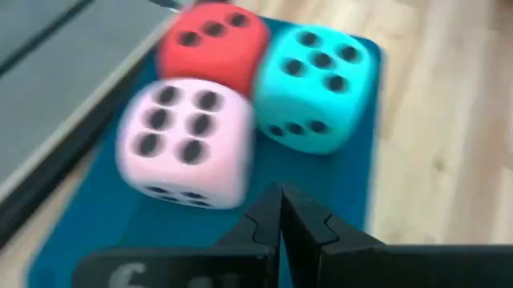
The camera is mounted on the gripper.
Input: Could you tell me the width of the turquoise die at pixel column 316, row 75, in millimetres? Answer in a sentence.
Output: A grasp on the turquoise die at pixel column 316, row 75 requires a jaw opening of about 83 millimetres.
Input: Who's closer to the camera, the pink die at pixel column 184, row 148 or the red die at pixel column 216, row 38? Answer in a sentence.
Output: When the pink die at pixel column 184, row 148 and the red die at pixel column 216, row 38 are compared by distance to the camera, the closer is the pink die.
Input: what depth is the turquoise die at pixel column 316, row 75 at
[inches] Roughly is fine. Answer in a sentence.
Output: The depth of the turquoise die at pixel column 316, row 75 is 7 inches.
